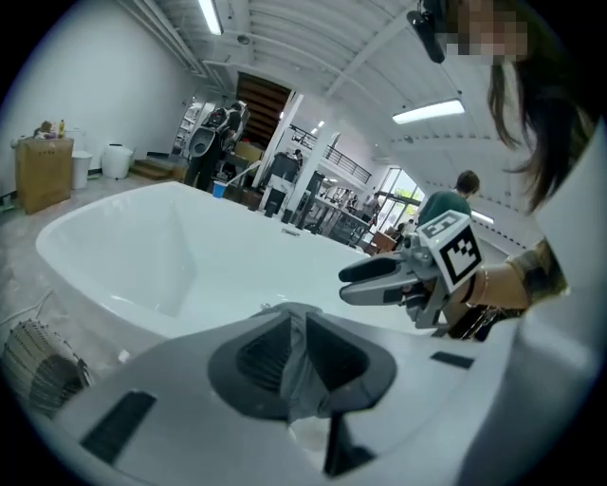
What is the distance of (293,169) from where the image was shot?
9.404 feet

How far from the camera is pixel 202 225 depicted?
66.5 cm

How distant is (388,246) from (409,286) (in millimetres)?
4165

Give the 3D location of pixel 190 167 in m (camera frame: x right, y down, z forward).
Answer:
(-1.628, -1.108, 1.627)

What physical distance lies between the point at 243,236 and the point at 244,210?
5.69 inches

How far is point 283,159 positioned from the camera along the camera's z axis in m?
2.74

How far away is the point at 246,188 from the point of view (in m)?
2.73

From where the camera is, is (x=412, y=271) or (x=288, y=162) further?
(x=288, y=162)

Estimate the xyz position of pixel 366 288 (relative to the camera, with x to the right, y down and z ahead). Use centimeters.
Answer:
(8.6, 6.0, 17.7)

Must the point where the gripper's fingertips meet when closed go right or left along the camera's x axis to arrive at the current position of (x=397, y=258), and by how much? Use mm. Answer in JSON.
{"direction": "right", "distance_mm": 145}

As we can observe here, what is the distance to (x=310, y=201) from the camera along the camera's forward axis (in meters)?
0.79

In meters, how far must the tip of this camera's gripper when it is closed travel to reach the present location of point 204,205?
0.77

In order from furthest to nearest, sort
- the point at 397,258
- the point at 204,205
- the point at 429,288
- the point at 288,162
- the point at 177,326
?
the point at 288,162
the point at 204,205
the point at 177,326
the point at 397,258
the point at 429,288

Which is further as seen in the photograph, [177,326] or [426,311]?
[177,326]

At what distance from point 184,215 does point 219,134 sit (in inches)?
71.52

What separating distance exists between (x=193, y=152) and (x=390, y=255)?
7.678ft

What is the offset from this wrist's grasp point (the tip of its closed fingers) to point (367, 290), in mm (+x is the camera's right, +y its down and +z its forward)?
(79, 10, 66)

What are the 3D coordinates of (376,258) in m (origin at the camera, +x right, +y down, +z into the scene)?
(0.127, 0.026, 0.229)

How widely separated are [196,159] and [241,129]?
1.62 meters

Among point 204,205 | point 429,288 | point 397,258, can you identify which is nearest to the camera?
point 429,288

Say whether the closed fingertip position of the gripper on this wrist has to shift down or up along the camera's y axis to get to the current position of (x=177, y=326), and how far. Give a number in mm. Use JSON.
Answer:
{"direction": "down", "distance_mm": 322}

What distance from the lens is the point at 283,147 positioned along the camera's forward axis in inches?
140.04

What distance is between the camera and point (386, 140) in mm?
2644

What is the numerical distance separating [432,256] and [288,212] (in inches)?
28.27

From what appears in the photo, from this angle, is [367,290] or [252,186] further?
[252,186]

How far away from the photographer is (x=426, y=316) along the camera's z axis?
5.86 inches

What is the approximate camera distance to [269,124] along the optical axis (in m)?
3.16
